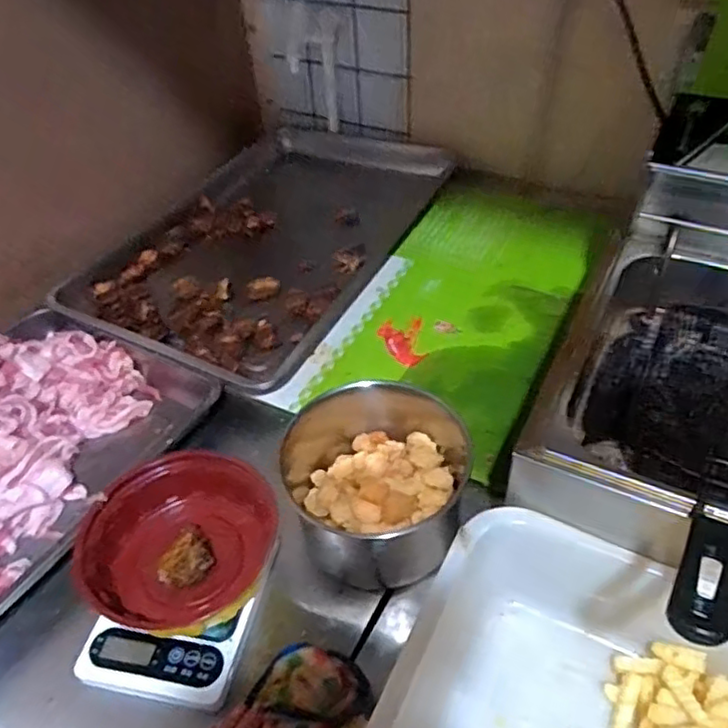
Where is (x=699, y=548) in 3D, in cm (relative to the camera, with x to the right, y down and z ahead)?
(21.4, 11.8, 41.5)

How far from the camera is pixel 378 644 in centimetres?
59.2

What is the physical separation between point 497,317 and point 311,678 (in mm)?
456

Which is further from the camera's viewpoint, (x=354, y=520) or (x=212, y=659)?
(x=354, y=520)

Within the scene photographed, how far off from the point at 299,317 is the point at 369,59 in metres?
0.52

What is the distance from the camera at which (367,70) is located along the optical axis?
110.8 centimetres

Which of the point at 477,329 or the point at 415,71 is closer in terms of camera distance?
the point at 477,329

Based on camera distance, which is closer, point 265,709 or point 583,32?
point 265,709

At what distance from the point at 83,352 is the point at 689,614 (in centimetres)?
71.7

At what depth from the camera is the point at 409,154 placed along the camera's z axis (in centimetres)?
109.7

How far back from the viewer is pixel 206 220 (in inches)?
41.26

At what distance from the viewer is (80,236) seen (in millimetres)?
1046

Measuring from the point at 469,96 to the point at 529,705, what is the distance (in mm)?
891

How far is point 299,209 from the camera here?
1063mm

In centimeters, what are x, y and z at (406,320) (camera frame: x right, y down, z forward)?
(5.7, -5.8, 87.4)

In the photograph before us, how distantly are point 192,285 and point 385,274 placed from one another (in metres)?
0.29

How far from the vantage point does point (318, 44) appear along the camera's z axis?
1102mm

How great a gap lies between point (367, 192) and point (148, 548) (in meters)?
0.68

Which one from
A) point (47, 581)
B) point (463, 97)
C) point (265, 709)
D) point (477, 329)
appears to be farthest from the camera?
point (463, 97)

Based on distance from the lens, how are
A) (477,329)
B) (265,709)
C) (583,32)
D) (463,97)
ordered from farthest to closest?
(463,97) > (583,32) > (477,329) > (265,709)

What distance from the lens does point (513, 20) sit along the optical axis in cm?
98.0

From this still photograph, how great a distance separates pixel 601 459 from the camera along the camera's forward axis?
59.2 centimetres

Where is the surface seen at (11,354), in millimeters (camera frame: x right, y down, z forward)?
(-434, -12, 800)
